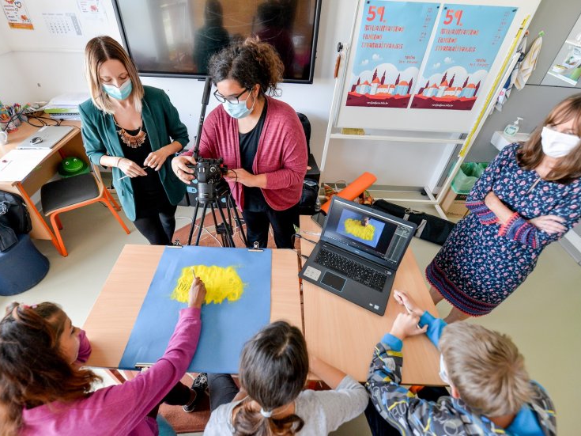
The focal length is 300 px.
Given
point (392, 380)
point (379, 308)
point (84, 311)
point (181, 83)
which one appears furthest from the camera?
point (181, 83)

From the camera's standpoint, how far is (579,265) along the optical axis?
2.59 m

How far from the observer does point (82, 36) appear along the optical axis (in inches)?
92.4

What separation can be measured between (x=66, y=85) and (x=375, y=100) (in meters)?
2.68

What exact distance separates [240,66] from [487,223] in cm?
129

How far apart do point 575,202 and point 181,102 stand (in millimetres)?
2748

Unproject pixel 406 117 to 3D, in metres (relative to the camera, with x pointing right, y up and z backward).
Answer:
(0.96, 0.83, -2.51)

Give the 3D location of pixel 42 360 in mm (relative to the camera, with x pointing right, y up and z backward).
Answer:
(-639, -366, -748)

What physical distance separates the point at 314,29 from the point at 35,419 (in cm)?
254

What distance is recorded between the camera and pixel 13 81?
8.00 ft

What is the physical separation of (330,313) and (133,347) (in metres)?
0.73

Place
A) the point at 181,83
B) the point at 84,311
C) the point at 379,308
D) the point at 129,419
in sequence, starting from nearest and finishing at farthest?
the point at 129,419 < the point at 379,308 < the point at 84,311 < the point at 181,83

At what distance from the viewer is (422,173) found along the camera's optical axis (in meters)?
3.20

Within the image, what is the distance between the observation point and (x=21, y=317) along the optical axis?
76 cm

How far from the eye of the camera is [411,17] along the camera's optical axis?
2058mm

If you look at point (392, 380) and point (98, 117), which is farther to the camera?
point (98, 117)

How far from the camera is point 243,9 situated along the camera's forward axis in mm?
2118

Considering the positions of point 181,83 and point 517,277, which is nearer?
point 517,277

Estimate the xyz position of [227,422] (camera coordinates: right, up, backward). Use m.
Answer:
(-0.18, -0.59, -0.86)

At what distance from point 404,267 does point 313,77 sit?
1.81 m

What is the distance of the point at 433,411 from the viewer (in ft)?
2.86

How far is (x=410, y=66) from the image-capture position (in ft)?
7.39

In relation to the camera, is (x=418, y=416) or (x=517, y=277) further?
(x=517, y=277)
